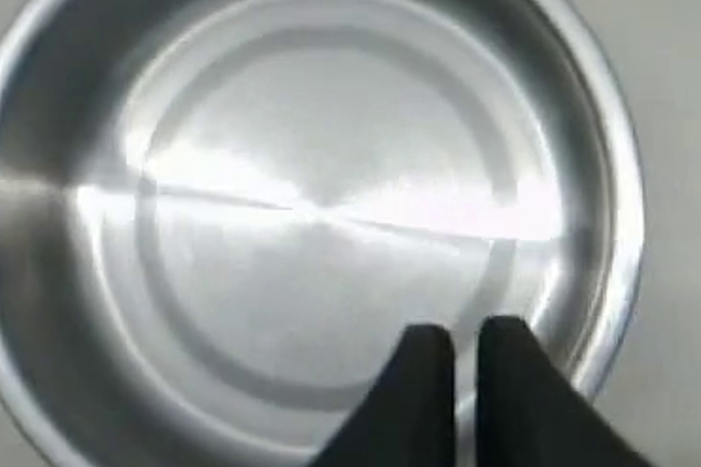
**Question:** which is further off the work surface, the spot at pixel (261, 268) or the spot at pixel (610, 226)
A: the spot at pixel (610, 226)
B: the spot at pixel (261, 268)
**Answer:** A

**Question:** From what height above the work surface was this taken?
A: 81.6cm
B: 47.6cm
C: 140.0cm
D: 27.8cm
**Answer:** D

